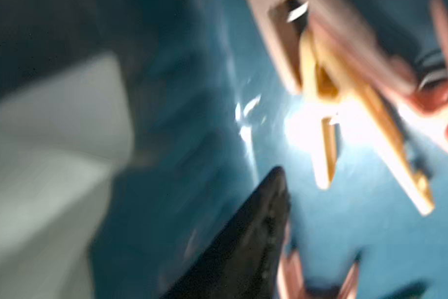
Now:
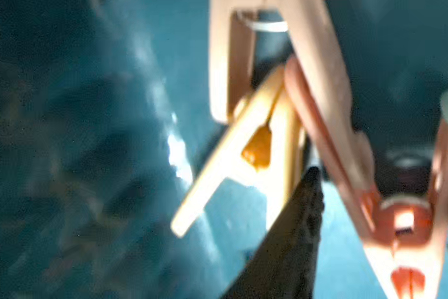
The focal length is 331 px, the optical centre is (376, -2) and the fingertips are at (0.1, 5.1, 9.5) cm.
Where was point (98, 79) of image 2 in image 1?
[193, 53]
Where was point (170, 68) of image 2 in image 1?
[238, 50]
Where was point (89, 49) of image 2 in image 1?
[187, 31]
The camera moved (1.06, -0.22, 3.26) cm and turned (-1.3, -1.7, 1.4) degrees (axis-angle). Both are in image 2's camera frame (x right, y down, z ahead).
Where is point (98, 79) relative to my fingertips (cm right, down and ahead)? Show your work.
In image 1: (193, 53)
Lens distortion: small
With the camera's turn undone = (193, 53) rotated by (1.3, 1.7, -1.4) degrees = (208, 49)
Shift in x = 208 - 98 = 110 px
Pixels from centre = 208 - 376 = -168 px
Depth = (focal length * move right - pixels from centre * move ahead) / shift = (331 * 1.06 - (-168) * 3.26) / 110 = (350.86 - (-547.68)) / 110 = 898.54 / 110 = 8.2 cm
Right of the camera = (x - centre x) * depth / focal length = (98 - 376) * 8.2 / 331 = -6.9 cm
Down from the camera = (y - centre y) * depth / focal length = (79 - (-2)) * 8.2 / 331 = 2.0 cm
From the fingertips = (right, down, depth) - fingertips = (-6.9, 2.0, 8.2) - (0.1, 5.1, 9.5) = (-7.0, -3.1, -1.3) cm
Between the fingers? no
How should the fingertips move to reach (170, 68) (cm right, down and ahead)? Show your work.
In image 1: (238, 50)
Lens distortion: small
With the camera's turn undone = (238, 50) rotated by (1.3, 1.7, -1.4) degrees = (251, 45)
Shift in x = 251 - 170 = 81 px
Pixels from centre = 251 - 376 = -125 px
Depth = (focal length * move right - pixels from centre * move ahead) / shift = (331 * 1.06 - (-125) * 3.26) / 81 = (350.86 - (-407.5)) / 81 = 758.36 / 81 = 9.4 cm
Right of the camera = (x - centre x) * depth / focal length = (170 - 376) * 9.4 / 331 = -5.9 cm
Down from the camera = (y - centre y) * depth / focal length = (68 - (-2)) * 9.4 / 331 = 2.0 cm
From the fingertips = (right, down, depth) - fingertips = (-5.9, 2.0, 9.4) - (0.1, 5.1, 9.5) = (-6.0, -3.1, -0.1) cm
Between the fingers? no
